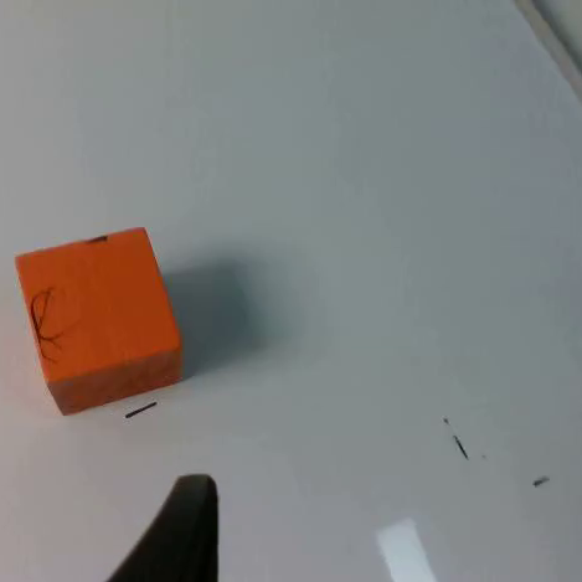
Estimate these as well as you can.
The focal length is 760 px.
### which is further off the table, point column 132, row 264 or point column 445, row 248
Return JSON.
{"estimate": "point column 132, row 264"}

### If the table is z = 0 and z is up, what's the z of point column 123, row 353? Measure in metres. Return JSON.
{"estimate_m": 0.053}

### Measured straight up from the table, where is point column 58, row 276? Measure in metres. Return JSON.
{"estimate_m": 0.053}

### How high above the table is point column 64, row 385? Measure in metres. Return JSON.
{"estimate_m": 0.045}

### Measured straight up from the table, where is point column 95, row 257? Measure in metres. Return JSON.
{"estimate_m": 0.053}

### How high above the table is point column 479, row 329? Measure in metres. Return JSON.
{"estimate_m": 0.000}

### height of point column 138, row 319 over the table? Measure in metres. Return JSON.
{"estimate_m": 0.053}

